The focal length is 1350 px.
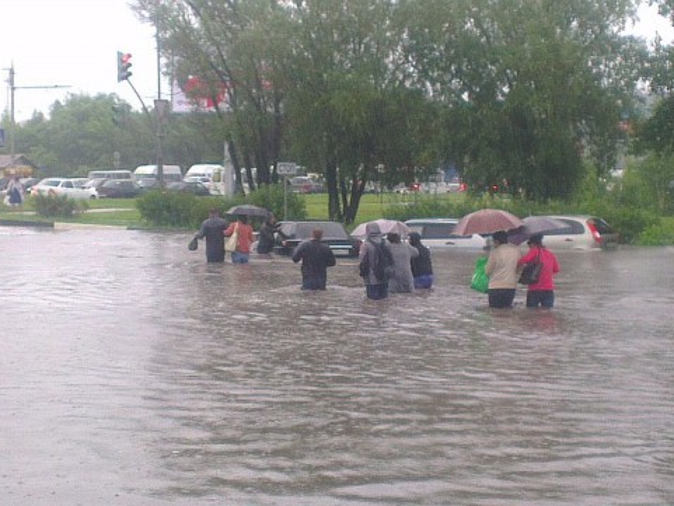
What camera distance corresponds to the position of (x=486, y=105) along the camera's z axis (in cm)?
4906

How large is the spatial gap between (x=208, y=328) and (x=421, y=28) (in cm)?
3297

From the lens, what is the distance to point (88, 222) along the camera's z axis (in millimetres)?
53630

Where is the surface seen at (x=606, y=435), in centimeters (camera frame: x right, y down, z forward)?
(208, 141, 1045)

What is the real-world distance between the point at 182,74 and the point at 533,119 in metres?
14.1

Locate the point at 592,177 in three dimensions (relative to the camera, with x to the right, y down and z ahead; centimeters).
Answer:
(1136, -337, 6015)

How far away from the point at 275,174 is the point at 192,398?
4277cm

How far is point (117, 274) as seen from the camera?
28.3 meters

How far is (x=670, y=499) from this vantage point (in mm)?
8202

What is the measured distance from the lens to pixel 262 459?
937 cm

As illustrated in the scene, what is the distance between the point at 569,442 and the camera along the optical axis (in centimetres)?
1011

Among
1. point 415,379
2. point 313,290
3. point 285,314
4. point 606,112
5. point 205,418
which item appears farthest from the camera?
point 606,112

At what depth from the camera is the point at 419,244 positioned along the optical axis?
24640 millimetres

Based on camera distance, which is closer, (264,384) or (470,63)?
(264,384)

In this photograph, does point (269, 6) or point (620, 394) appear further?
point (269, 6)

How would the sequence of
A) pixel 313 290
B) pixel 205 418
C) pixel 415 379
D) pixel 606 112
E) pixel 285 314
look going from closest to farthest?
1. pixel 205 418
2. pixel 415 379
3. pixel 285 314
4. pixel 313 290
5. pixel 606 112

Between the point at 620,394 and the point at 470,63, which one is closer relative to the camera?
the point at 620,394

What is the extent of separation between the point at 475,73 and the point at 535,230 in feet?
93.4

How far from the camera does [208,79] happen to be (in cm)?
5191

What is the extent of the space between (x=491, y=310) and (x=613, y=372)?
263 inches

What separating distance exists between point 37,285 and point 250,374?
1233cm

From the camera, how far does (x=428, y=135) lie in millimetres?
49905

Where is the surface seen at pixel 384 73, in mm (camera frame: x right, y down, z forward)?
(1755, -6608, 49749)
